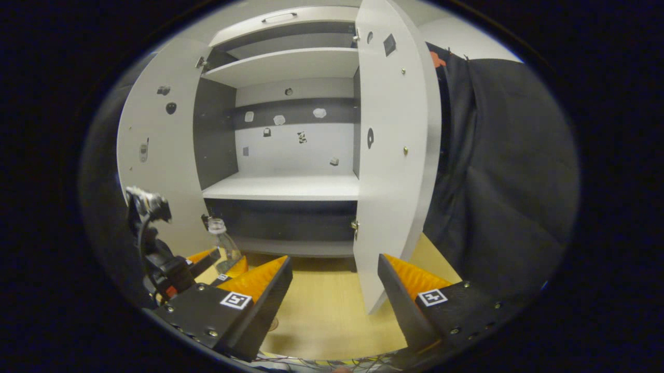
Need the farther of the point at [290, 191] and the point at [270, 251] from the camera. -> Of the point at [290, 191] and the point at [270, 251], the one with the larger depth is the point at [270, 251].
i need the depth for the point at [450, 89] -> Measured from the camera, the point at [450, 89] is 21.6 inches away.
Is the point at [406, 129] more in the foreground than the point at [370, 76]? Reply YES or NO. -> YES
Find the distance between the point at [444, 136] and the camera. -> The depth of the point at [444, 136] is 26.8 inches.
